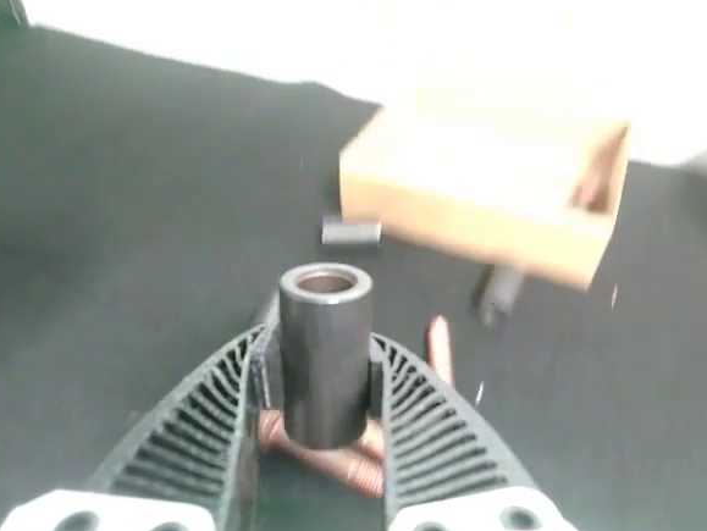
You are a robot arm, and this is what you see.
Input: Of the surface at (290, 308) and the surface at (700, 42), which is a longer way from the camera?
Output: the surface at (700, 42)
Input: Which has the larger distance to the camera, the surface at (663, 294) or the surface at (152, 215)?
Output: the surface at (152, 215)
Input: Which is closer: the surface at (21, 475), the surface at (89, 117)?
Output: the surface at (21, 475)
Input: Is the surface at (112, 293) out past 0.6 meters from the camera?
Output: no
